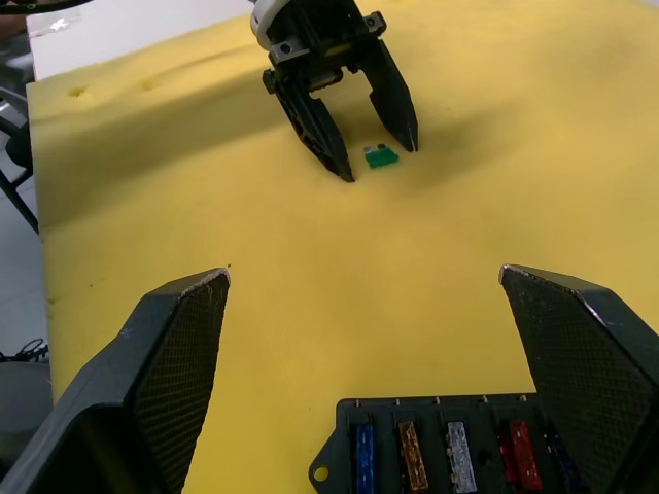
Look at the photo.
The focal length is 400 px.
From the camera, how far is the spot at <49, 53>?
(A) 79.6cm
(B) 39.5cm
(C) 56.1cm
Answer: (B)
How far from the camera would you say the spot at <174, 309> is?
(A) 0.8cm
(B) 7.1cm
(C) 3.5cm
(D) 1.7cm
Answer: (B)
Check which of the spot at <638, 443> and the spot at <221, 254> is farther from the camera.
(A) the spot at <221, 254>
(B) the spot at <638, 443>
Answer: (A)
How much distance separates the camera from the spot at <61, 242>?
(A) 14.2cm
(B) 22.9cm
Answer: (B)
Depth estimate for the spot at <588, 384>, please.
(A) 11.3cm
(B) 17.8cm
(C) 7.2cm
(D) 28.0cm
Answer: (C)
